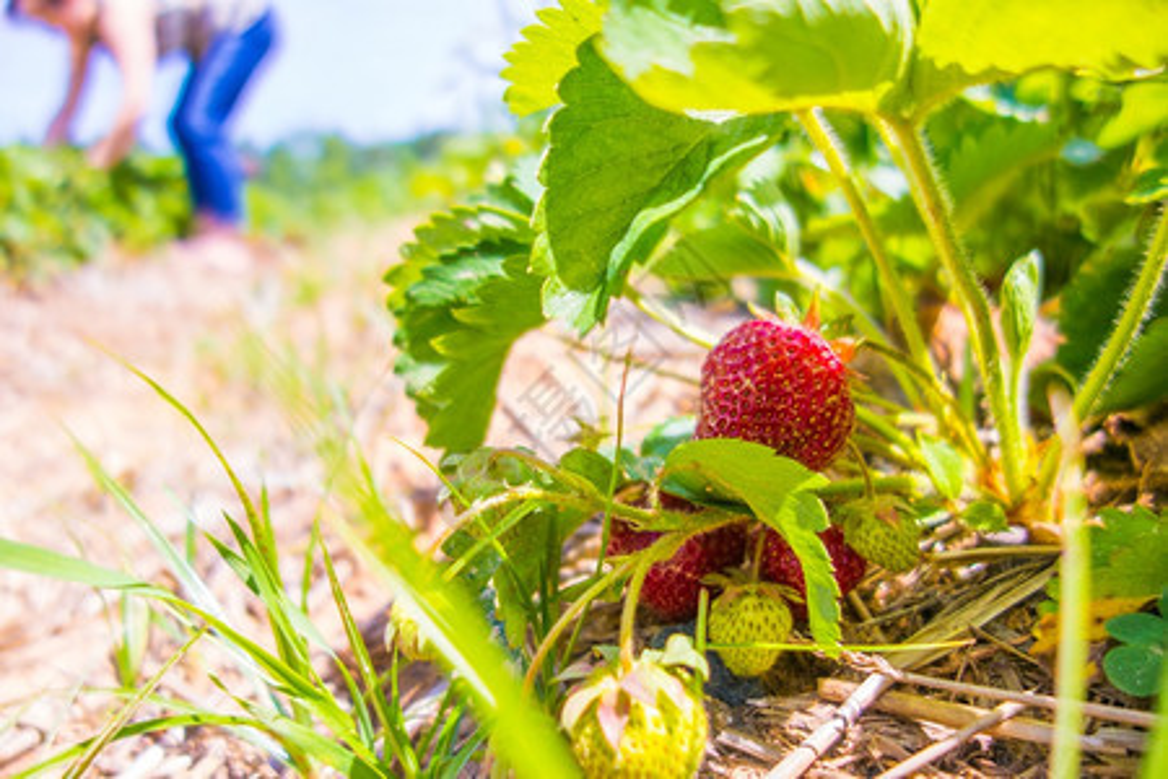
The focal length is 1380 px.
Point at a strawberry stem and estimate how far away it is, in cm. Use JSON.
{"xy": [961, 289], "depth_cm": 30.5}
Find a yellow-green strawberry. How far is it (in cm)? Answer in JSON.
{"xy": [748, 627], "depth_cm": 28.1}
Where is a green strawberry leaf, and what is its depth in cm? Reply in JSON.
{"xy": [621, 183], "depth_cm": 28.2}
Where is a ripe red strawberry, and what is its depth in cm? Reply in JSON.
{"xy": [777, 393], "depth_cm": 28.3}
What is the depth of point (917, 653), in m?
0.302
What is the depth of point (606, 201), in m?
0.281
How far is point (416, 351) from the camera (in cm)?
35.6
